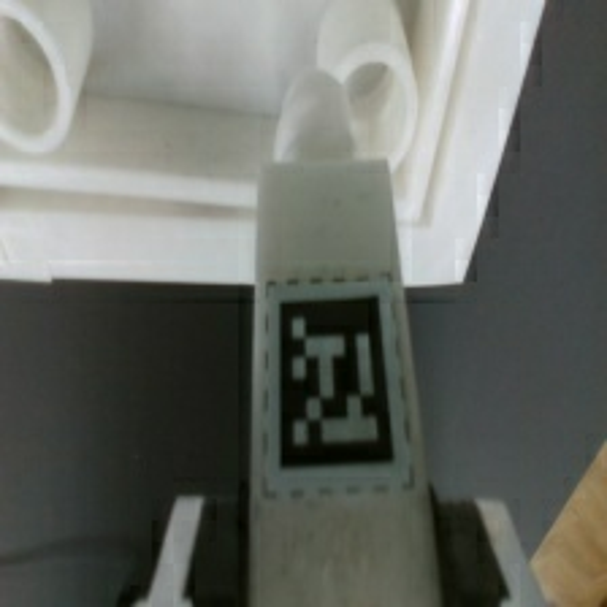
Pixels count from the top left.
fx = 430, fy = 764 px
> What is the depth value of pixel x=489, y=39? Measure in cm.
14 cm
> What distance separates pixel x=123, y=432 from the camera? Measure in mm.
275 mm
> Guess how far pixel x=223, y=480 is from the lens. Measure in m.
0.31 m
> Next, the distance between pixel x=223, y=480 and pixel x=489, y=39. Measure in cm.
24 cm
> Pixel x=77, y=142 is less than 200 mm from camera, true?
yes
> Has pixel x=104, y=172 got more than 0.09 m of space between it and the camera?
yes
